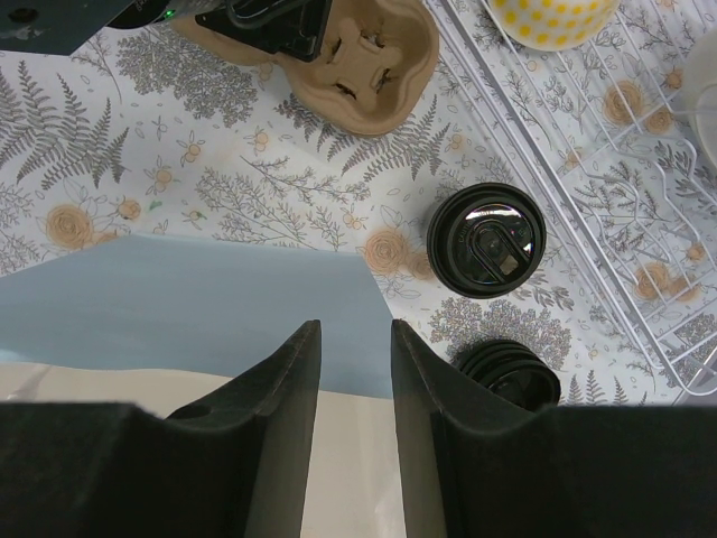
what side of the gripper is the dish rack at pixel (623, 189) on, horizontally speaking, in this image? Right.
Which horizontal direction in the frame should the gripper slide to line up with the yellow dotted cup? Right.
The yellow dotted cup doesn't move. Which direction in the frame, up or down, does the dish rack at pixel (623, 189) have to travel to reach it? Up.
